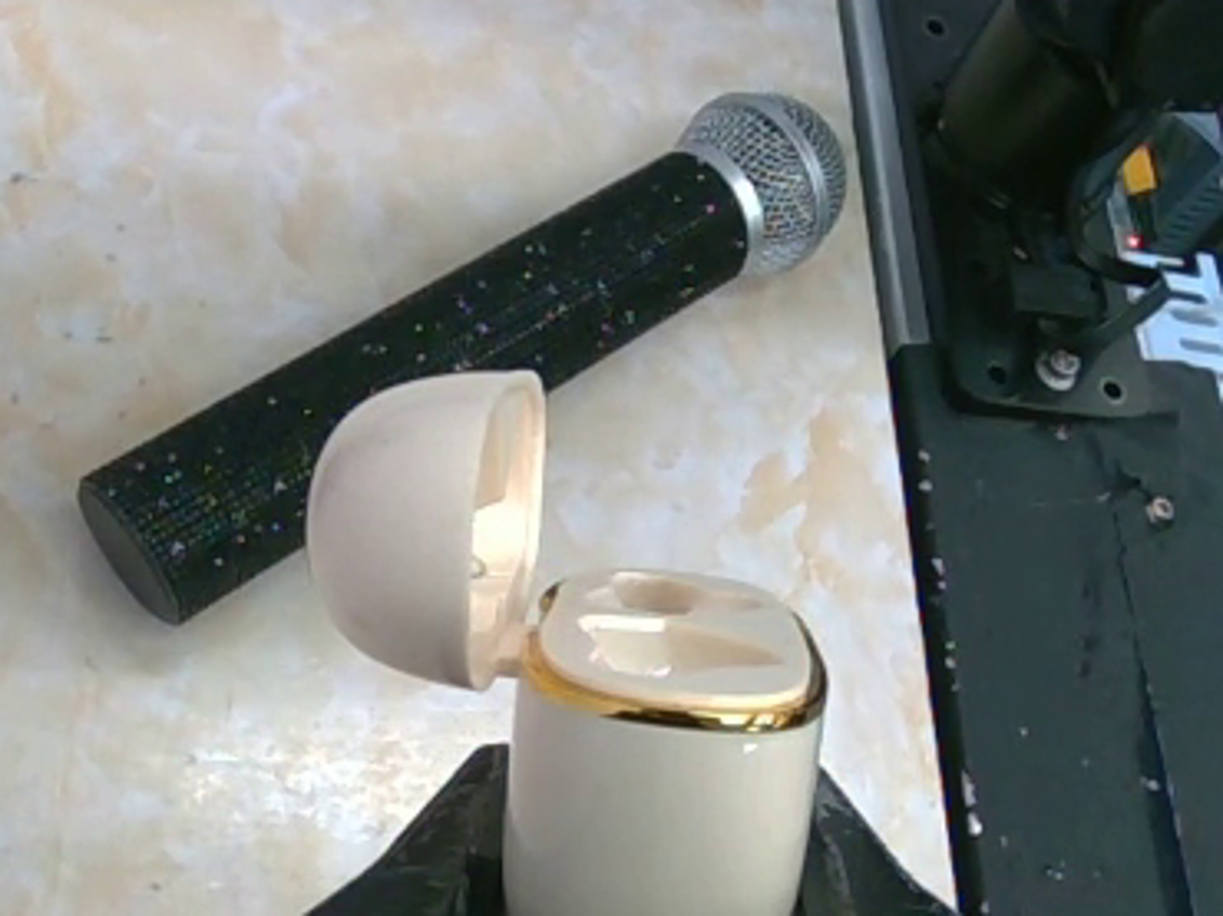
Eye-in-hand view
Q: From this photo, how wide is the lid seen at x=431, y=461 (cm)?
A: 2.0
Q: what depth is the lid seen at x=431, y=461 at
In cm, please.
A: 12.0
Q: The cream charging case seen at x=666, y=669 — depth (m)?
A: 0.098
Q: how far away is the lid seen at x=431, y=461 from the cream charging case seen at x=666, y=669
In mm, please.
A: 34
